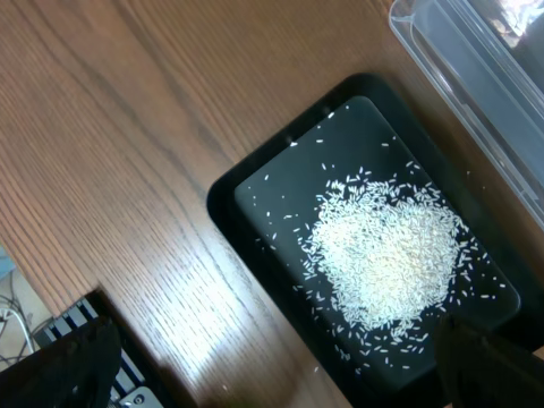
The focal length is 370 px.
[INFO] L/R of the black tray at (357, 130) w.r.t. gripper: right
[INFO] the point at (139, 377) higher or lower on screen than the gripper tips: lower
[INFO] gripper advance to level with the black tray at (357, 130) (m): 0.267
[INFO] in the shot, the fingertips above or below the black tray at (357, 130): below
